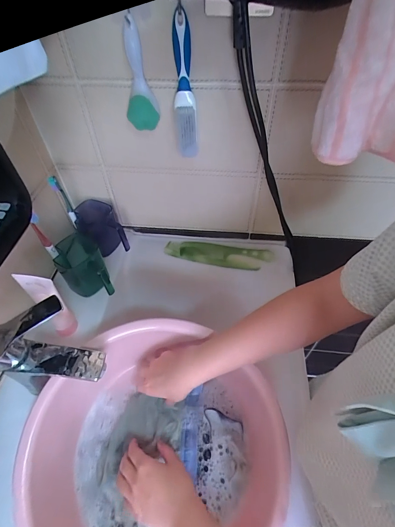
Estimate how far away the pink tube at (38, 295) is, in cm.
47.5
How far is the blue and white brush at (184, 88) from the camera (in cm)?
43.7
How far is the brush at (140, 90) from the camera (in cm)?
42.1
